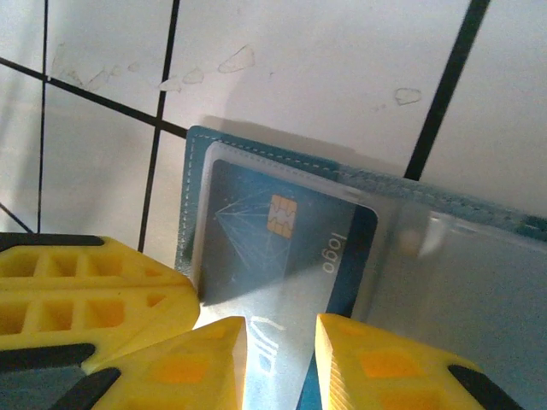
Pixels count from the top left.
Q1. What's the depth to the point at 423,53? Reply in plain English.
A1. The scene depth at the point at 423,53 is 8.1 cm.

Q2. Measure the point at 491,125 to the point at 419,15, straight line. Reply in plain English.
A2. In the real scene, the point at 491,125 and the point at 419,15 are separated by 3.1 cm, point to point.

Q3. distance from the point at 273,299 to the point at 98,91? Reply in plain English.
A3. The direct distance between the point at 273,299 and the point at 98,91 works out to 12.8 cm.

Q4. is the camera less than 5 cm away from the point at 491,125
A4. Nope.

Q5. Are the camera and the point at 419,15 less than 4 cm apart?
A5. Nope.

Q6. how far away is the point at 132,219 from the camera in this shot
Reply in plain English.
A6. By my estimate, the point at 132,219 is 15.5 cm from the camera.

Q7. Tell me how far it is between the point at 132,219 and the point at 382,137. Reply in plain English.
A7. The Euclidean distance from the point at 132,219 to the point at 382,137 measures 11.7 cm.

